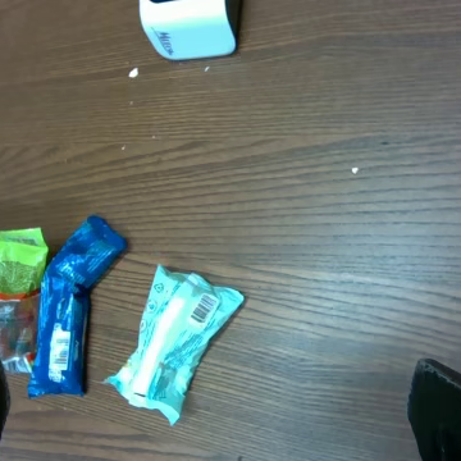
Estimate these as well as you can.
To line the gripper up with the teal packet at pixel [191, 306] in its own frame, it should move 1 centimeter left and 14 centimeters down.
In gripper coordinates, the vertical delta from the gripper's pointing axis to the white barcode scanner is 8 centimeters up.
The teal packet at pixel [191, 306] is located 26 centimeters from the end effector's fingertips.
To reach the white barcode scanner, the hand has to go left.
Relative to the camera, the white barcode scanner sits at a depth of 39 centimeters.
